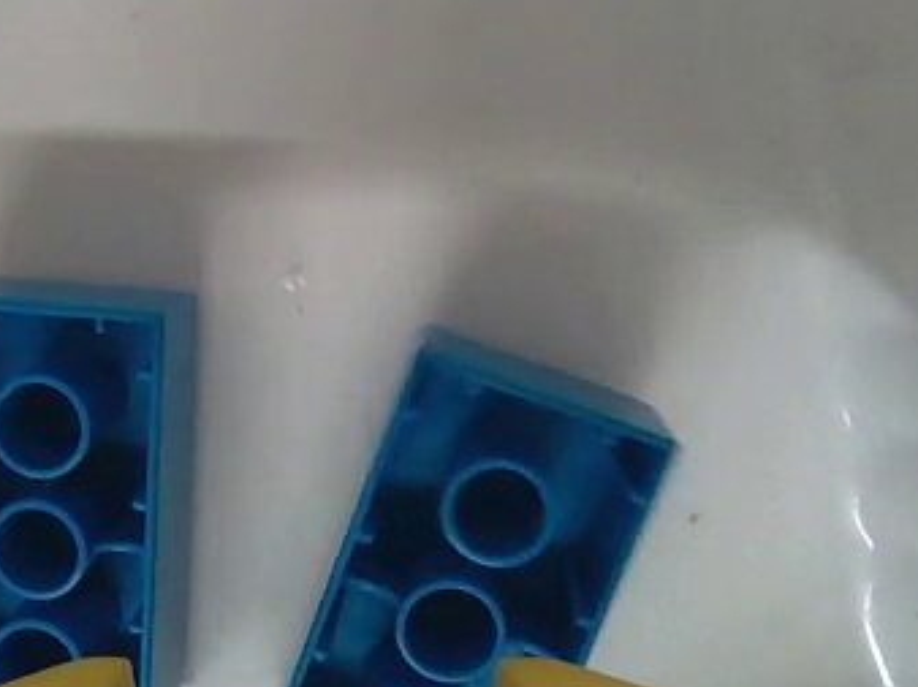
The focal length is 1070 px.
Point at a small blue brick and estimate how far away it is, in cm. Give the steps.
Location: (514, 479)
Edge pixels: (338, 563), (580, 661)
Span in the image = √((580 − 338)² + (661 − 563)²) = 261 px
Real span ≈ 3.1 cm
Distance from the camera = focal length × real span ÷ span in the image = 1070 × 3.1 ÷ 261 = 12.7 cm
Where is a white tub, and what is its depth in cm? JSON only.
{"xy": [666, 17], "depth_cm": 13.5}
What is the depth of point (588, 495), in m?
0.123
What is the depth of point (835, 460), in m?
0.141
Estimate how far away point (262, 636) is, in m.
0.154
